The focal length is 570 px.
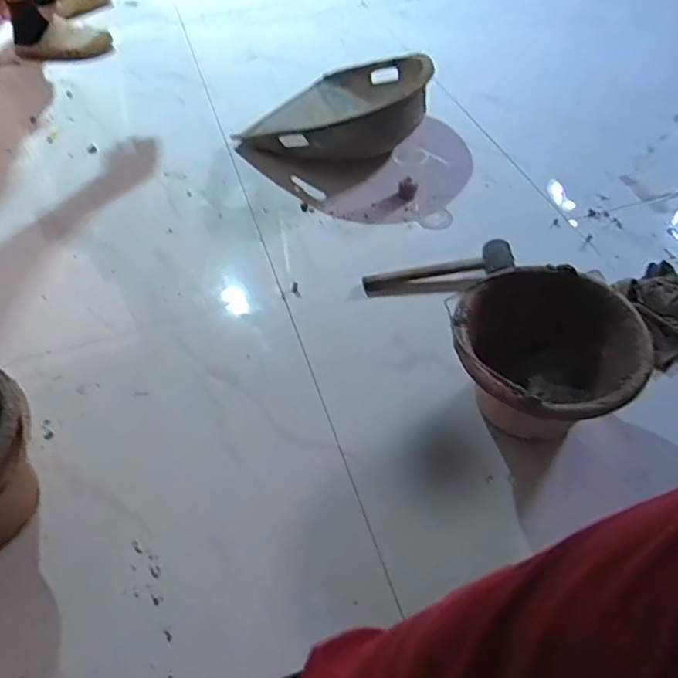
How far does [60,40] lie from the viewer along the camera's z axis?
1706 millimetres

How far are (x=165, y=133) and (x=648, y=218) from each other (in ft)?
3.723

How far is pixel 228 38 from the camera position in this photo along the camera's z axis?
181.5cm

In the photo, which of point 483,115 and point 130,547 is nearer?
point 130,547

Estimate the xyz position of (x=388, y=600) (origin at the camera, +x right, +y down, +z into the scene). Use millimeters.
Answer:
(60, 322, 698)

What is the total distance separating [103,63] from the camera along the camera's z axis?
66.55 inches

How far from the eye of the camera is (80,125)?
57.05 inches

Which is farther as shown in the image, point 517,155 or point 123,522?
point 517,155

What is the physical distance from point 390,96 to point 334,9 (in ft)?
2.787

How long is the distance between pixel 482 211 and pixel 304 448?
65.3 cm

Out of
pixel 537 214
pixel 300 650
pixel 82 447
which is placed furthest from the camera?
pixel 537 214

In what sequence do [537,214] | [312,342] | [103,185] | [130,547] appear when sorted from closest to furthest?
[130,547], [312,342], [537,214], [103,185]

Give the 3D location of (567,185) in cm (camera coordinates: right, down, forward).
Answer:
(48.8, -32.8, 121.1)

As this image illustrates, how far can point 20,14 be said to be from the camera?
1640 mm

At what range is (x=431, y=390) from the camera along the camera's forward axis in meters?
0.901

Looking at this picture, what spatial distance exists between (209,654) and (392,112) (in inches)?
41.22

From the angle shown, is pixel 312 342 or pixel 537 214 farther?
pixel 537 214

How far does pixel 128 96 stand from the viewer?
1556mm

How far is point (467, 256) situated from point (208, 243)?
1.700ft

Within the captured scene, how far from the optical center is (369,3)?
1.989 m

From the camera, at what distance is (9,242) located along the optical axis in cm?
120.4

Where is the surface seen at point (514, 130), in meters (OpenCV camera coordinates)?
(0.435, -0.518, 1.403)

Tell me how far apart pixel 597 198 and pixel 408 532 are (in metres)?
0.832
